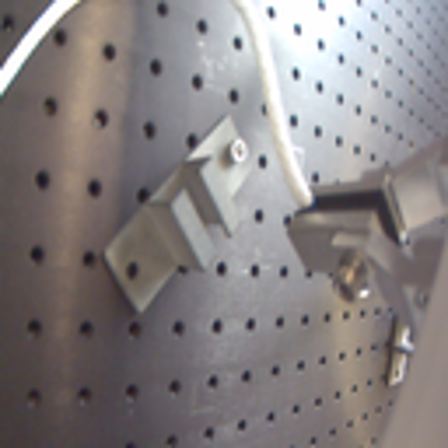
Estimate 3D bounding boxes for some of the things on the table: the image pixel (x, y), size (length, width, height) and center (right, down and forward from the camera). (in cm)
1. metal bracket: [169, 232], [8.9, 3.1, 2.9], [-1.4, -0.6, 18.0] cm

